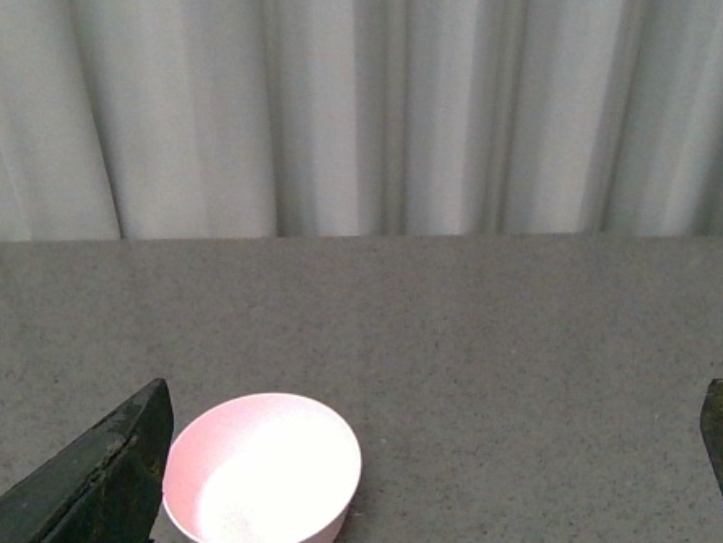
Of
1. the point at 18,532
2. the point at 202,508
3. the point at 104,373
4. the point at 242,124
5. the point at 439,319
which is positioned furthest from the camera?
the point at 242,124

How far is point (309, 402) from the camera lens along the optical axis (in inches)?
17.77

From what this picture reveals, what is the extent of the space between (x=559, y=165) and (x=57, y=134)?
0.534 meters

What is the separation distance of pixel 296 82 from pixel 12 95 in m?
0.272

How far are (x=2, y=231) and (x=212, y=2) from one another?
352 mm

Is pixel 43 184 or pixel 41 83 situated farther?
pixel 43 184

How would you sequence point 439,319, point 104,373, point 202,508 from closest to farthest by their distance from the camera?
point 202,508 < point 104,373 < point 439,319

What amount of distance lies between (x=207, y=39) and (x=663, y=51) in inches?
18.68

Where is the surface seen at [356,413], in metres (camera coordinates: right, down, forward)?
(-0.003, 0.109, 0.500)

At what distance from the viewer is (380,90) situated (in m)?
0.676

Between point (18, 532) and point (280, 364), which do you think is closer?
point (18, 532)

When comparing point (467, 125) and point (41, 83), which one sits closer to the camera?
point (41, 83)

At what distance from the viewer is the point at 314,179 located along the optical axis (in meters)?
0.714

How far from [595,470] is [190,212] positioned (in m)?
0.480

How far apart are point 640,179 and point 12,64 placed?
0.678 metres

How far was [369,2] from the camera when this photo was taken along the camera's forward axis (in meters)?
0.619

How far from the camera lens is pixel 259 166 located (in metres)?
0.691

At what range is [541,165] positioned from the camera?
73.1 cm

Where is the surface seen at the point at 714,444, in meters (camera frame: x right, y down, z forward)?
(0.053, 0.026, 0.096)

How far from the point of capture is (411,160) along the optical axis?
0.729 meters

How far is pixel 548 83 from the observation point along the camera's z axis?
0.684 meters

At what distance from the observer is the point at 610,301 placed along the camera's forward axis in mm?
627

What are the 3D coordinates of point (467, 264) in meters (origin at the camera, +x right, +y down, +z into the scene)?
(0.112, -0.008, 0.683)
